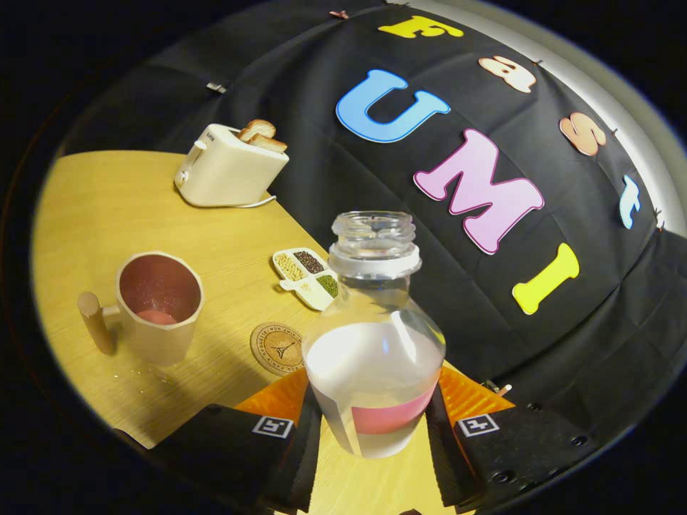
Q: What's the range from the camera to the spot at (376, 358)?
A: The camera is 0.079 m from the spot at (376, 358).
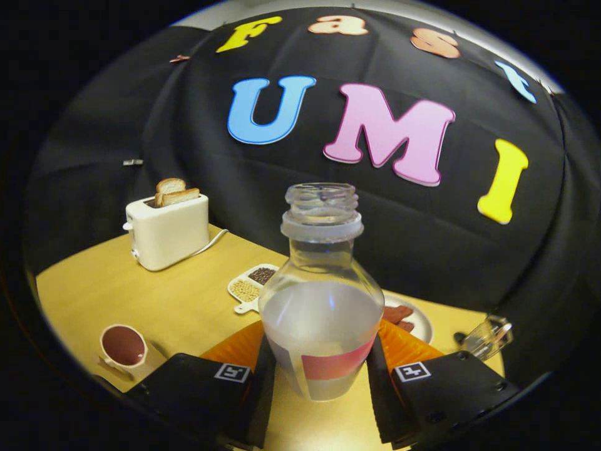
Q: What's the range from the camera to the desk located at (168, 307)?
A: The camera is 0.312 m from the desk located at (168, 307).
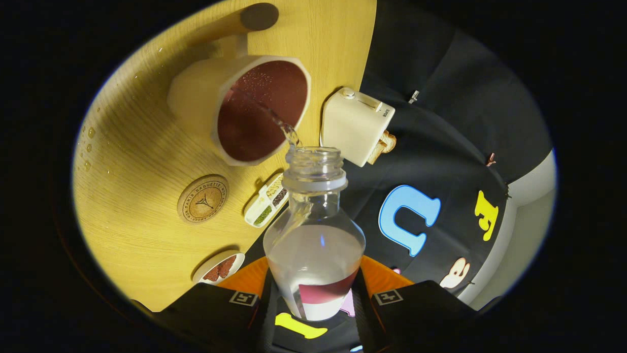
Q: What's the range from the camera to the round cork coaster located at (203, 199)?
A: The camera is 0.190 m from the round cork coaster located at (203, 199).
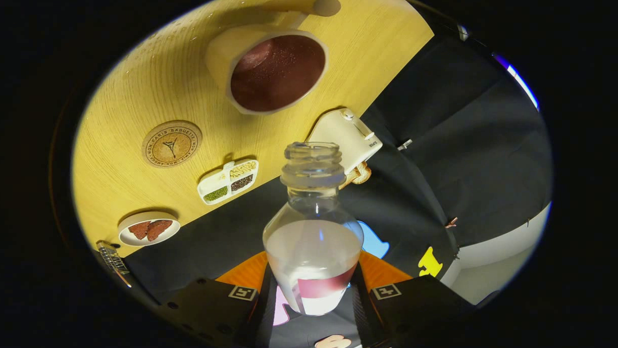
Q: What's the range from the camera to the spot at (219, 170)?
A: The camera is 0.287 m from the spot at (219, 170).
